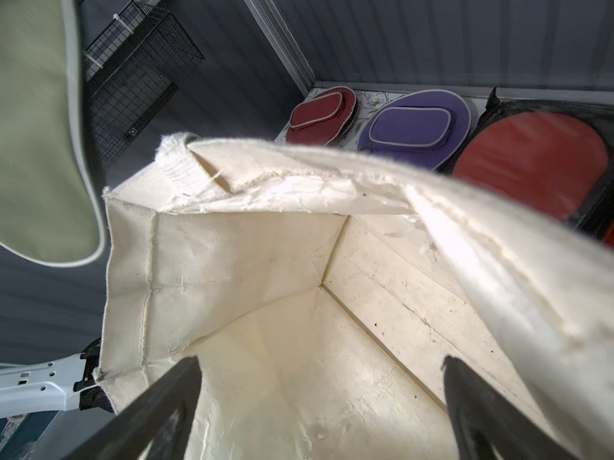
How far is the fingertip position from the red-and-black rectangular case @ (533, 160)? 37.4 cm
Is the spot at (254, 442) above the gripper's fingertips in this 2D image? no
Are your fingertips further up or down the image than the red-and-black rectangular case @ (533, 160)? down
